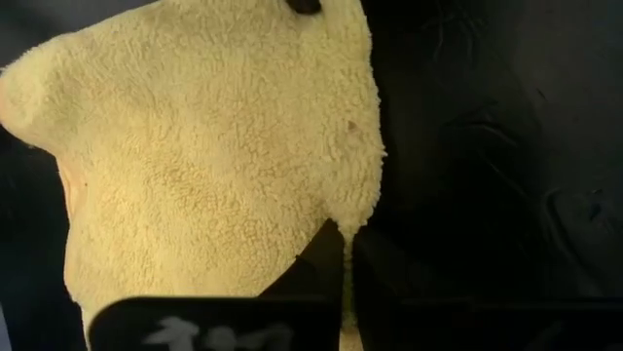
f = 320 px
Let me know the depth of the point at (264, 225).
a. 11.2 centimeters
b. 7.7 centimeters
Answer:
a
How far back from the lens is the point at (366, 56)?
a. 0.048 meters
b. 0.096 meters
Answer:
b
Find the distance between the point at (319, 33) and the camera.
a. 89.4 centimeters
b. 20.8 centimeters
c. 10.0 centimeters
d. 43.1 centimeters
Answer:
c
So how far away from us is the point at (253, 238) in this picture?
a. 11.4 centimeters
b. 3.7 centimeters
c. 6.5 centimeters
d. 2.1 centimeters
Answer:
a
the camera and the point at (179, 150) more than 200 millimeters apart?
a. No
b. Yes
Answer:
a
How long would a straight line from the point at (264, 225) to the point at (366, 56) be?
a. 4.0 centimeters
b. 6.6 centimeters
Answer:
b
